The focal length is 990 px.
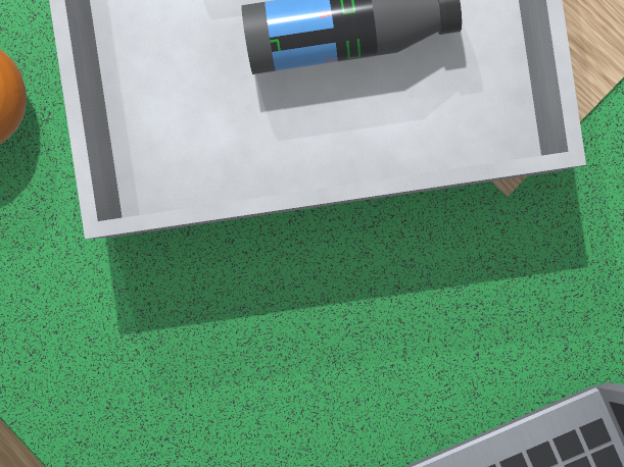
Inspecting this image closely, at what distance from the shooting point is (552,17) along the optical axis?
0.583 meters

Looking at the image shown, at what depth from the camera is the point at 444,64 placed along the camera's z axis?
2.151 ft

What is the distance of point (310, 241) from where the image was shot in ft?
2.177

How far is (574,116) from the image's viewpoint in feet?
1.912

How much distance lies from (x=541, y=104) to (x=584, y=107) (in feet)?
0.139

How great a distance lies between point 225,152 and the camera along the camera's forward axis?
65.8cm

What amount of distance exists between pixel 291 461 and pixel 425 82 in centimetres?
26.9

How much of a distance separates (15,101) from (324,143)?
0.654 feet

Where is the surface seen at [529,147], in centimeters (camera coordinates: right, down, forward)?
(14.4, -5.7, 65.5)

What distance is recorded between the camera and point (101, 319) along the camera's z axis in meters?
0.666

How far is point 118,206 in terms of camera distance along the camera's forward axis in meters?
0.655

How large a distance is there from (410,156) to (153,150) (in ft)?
0.560

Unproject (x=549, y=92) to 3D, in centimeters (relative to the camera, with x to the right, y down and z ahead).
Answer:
(14.6, -8.7, 60.6)

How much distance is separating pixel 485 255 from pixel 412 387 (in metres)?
0.102

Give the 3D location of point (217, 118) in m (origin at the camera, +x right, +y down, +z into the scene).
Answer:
(-0.063, -0.077, 0.658)

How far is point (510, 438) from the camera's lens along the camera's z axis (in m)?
0.651

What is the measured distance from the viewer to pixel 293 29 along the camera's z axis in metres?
0.613

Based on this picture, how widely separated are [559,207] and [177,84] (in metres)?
0.268
